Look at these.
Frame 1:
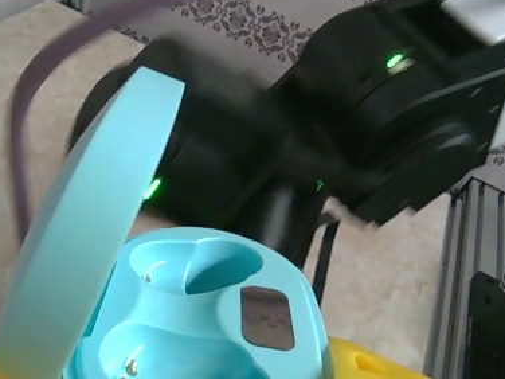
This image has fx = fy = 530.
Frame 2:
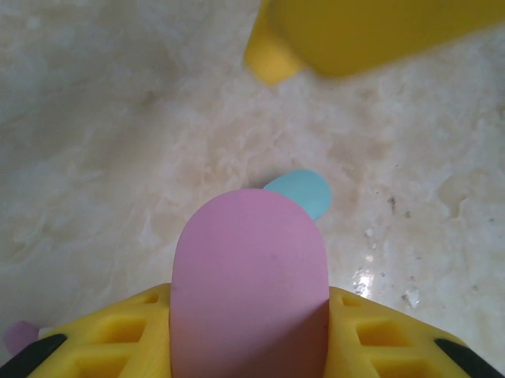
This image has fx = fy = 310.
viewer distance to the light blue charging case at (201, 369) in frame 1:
3.1 inches
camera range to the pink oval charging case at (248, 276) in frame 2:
2.9 inches
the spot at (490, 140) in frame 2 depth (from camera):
12.8 inches
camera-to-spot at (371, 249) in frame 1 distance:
25.5 inches
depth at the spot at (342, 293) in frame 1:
22.8 inches
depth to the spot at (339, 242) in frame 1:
25.0 inches
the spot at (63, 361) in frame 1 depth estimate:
2.6 inches
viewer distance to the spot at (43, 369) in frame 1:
2.6 inches
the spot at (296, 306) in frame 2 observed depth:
2.9 inches
